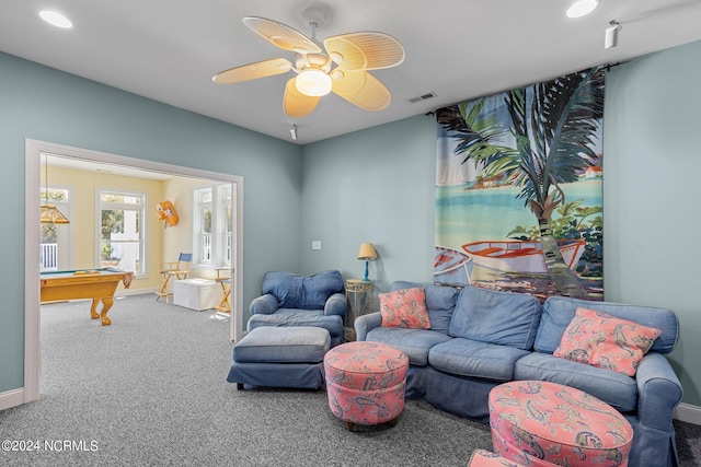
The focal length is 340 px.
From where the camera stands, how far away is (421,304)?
3344 millimetres

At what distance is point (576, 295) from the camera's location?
285 cm

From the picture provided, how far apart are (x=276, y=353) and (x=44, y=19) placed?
2.89 meters

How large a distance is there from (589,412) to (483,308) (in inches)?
52.6

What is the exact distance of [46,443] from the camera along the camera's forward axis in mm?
2205

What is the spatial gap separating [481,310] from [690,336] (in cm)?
143

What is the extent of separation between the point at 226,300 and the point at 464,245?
13.8 feet

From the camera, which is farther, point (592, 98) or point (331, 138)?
point (331, 138)

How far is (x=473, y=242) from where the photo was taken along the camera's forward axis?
342cm

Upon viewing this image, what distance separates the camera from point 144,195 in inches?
312

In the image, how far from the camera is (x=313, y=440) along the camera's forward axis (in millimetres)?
2250

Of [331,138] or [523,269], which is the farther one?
[331,138]

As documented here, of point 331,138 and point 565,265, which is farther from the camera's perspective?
point 331,138

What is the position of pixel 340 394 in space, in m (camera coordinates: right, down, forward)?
(-0.07, 1.11, 2.34)

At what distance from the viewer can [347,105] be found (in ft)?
12.0

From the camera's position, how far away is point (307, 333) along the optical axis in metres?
3.08

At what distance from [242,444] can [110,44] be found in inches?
118

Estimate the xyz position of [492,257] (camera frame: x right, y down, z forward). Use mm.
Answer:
(1382, 235, 3309)

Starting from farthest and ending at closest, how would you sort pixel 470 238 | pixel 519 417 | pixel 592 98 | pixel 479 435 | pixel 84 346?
pixel 84 346, pixel 470 238, pixel 592 98, pixel 479 435, pixel 519 417

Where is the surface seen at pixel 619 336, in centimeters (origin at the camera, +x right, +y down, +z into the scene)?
(179, 69, 226)

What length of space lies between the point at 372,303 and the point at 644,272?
2643 millimetres

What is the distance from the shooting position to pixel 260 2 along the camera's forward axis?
2053 mm

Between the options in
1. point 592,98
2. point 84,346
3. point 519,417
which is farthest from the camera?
point 84,346
